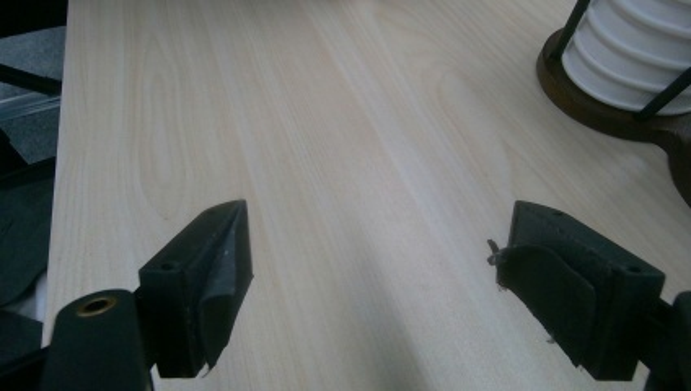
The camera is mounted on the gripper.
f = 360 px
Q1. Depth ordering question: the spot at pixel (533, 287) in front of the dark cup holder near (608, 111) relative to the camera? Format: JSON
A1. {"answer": true}

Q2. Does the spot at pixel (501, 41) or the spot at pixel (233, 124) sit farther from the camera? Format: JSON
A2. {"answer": "spot at pixel (501, 41)"}

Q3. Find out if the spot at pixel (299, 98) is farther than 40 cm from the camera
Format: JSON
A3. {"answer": false}

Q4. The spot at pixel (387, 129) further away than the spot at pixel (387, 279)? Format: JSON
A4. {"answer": true}

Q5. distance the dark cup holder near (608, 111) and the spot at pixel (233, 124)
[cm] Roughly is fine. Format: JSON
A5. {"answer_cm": 23}

